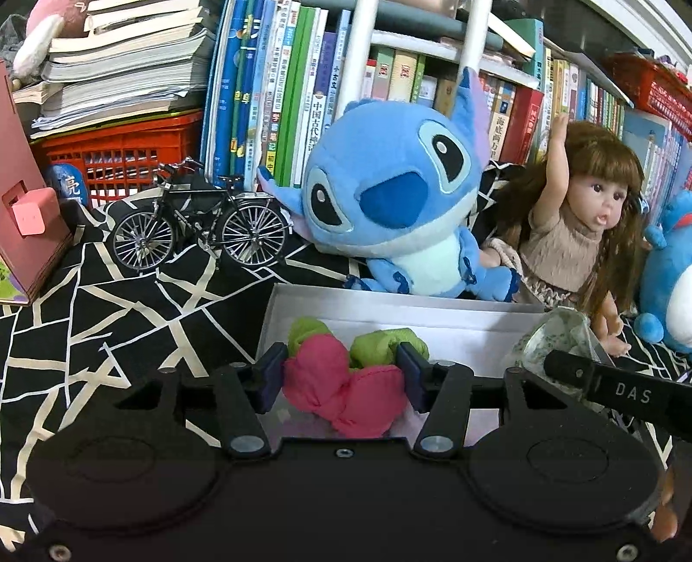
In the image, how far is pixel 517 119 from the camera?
30.2 cm

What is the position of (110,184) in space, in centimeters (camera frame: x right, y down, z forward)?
(-25.2, -9.5, 27.2)

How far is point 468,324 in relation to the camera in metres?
0.254

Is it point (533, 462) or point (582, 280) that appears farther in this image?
point (582, 280)

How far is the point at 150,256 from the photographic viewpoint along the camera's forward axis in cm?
27.1

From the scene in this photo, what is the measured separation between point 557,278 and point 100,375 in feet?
1.370

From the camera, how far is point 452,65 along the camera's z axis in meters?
0.278

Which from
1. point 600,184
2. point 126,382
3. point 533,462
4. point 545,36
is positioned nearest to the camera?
point 533,462

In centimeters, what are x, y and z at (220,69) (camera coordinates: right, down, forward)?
(-11.5, -19.0, 24.2)

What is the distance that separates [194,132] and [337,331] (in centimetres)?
22.9

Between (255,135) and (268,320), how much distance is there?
182 mm

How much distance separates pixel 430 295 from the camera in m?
0.262

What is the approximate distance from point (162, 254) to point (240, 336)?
12.9cm

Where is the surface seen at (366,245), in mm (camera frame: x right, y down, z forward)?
(17, -20, 237)

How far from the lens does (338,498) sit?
45 millimetres

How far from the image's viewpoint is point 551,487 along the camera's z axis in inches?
1.54

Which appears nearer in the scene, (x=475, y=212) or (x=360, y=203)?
(x=360, y=203)

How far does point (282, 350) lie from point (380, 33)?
11.55 inches

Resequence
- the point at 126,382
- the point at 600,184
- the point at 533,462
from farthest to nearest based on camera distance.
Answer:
1. the point at 600,184
2. the point at 126,382
3. the point at 533,462

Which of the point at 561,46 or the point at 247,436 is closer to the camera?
the point at 247,436

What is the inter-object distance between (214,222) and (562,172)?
0.326 metres

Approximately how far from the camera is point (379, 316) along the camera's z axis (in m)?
0.247

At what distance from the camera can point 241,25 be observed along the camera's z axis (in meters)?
0.217
